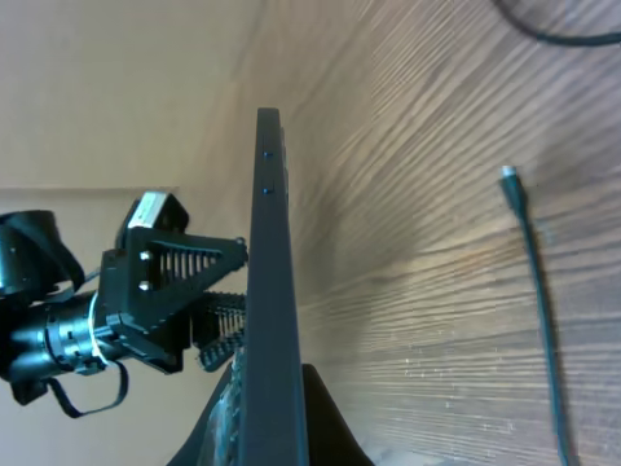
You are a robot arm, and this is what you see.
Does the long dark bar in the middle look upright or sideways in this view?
Upright
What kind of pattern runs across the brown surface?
Streaky wood grain lines
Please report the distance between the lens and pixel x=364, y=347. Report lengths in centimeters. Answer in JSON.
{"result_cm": 42.3}
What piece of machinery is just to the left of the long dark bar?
A black robotic gripper is just to the left of the bar.
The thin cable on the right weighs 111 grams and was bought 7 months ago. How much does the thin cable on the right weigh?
The thin cable on the right weighs 111 grams.
